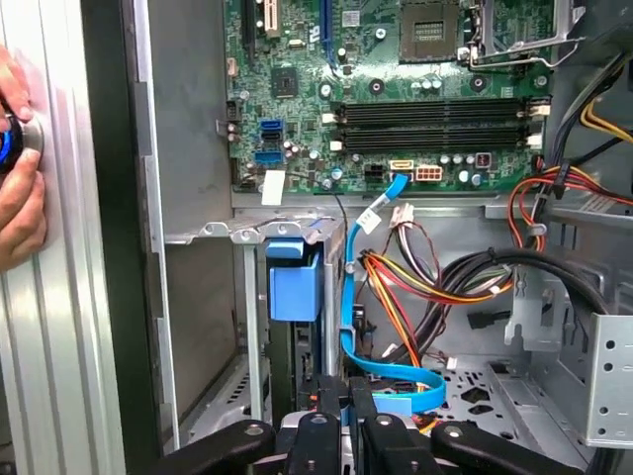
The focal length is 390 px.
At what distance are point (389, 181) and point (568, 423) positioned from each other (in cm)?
20.6

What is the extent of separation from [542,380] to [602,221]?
0.15m

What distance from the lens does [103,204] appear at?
0.577 ft

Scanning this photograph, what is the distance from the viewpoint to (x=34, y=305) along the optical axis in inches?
15.56

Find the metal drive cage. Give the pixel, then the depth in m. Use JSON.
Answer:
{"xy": [247, 235], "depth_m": 0.186}

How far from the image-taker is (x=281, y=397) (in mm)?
199

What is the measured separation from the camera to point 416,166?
302 mm

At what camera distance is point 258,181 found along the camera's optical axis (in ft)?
1.06

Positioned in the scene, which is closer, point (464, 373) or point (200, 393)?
point (200, 393)

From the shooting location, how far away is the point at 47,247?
38.4cm

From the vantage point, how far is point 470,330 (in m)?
0.33

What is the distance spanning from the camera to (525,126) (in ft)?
0.91

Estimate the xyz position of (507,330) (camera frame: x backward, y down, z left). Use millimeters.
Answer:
(-271, 61, -133)

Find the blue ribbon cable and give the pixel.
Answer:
(348, 292)

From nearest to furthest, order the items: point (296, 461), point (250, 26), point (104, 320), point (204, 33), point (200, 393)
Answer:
point (296, 461) < point (200, 393) < point (204, 33) < point (250, 26) < point (104, 320)

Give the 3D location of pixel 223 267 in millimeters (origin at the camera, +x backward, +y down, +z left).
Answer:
(-323, 21, 77)

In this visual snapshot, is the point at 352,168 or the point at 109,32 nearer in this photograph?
the point at 109,32

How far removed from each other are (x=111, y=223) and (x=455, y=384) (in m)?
0.27

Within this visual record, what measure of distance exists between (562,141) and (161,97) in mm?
272
